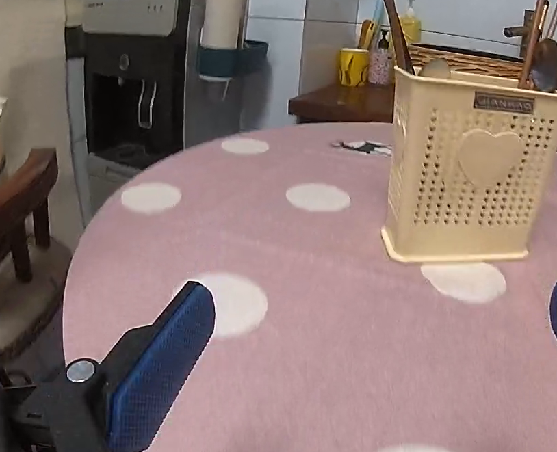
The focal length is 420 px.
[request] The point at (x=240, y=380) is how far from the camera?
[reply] approx. 23.4 centimetres
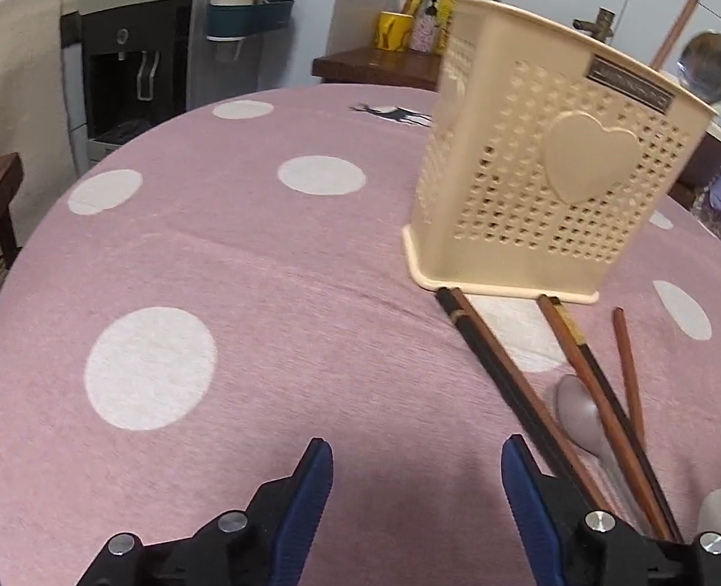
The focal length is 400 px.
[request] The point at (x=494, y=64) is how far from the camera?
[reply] approx. 13.7 centimetres
